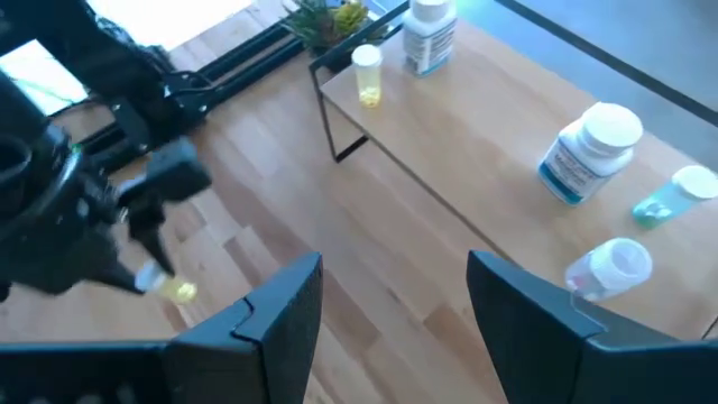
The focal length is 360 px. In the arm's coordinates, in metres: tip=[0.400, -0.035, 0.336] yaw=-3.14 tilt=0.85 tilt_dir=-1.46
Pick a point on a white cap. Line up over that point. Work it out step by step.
White cap: at (693, 178)
Where the gripper would land: (410, 361)
Error right in the picture ≈ 0.209 m
Error up in the picture ≈ 0.103 m
Picture right, in the arm's axes = (cos(yaw), sin(yaw)) = (cos(-3.14), sin(-3.14)) = (-1.000, -0.002)
Picture up, in the arm's axes = (-sin(yaw), cos(yaw)) = (0.002, -1.000)
Move = error right × picture right + error up × picture up = 0.209 × (-1.000, -0.002) + 0.103 × (0.002, -1.000) = (-0.209, -0.103) m
Target = tip + move = (0.400, -0.035) + (-0.209, -0.103) = (0.191, -0.138) m
Distance to move = √((-0.209)² + (-0.103)²) = 0.233 m
Lined up before the move (within 0.02 m)? 0.233 ≥ 0.02, so no
